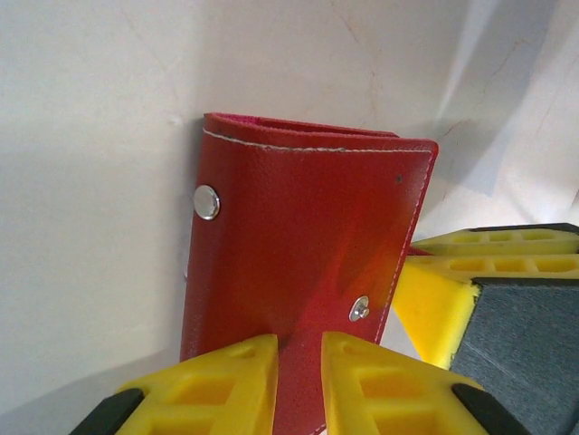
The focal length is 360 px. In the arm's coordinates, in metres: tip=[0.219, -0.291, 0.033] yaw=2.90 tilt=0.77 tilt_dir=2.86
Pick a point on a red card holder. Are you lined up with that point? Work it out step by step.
Red card holder: at (308, 233)
Where the gripper would land, going straight down: (291, 346)
Error right in the image ≈ 0.006 m
Error up in the image ≈ 0.032 m
Image right, in the arm's axes = (cos(yaw), sin(yaw)) = (cos(2.90), sin(2.90)) = (-0.971, 0.239)
Image up, in the arm's axes = (-sin(yaw), cos(yaw)) = (-0.239, -0.971)
Move = error right · image right + error up · image up = 0.006 · (-0.971, 0.239) + 0.032 · (-0.239, -0.971) = (-0.013, -0.030) m
New position = tip + move = (0.219, -0.291) + (-0.013, -0.030) = (0.206, -0.321) m
Length of the move = √((-0.013)² + (-0.030)²) = 0.033 m
Lined up (within 0.02 m)? 0.033 ≥ 0.02, so no
